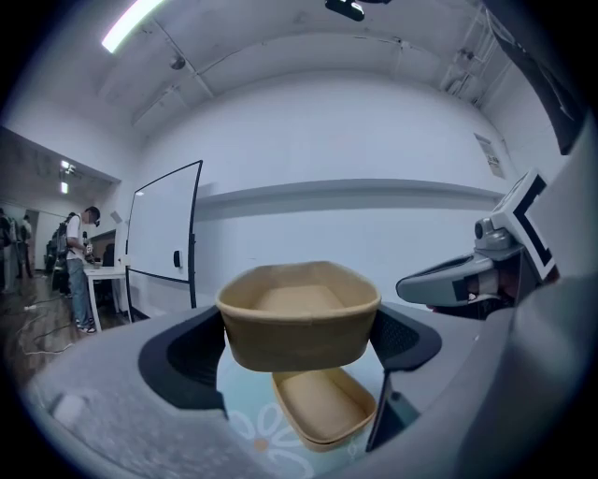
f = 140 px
Query: Which is closest to the camera between the surface at x=262, y=203 and the tan paper container at pixel x=299, y=322?
Result: tan paper container at pixel x=299, y=322
Query: Please report how much more distance separates the camera from the surface at x=214, y=254 than from the surface at x=307, y=141. (in m) No need to be exact. Digits only.
Result: 0.17
Query: How far does the surface at x=280, y=247 lie from the point of view of this shot in m? No need to be exact. Digits only.
Result: 1.04
Query: Quick one: depth of the surface at x=405, y=244 in m? No need to be exact. Digits only.
Result: 0.89
